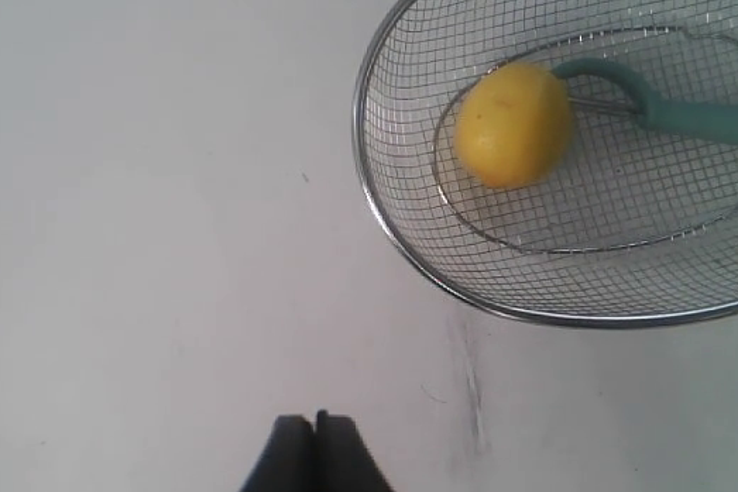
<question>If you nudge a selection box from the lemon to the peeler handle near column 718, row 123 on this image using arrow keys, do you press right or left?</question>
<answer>right</answer>
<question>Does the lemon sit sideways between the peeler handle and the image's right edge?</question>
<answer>no</answer>
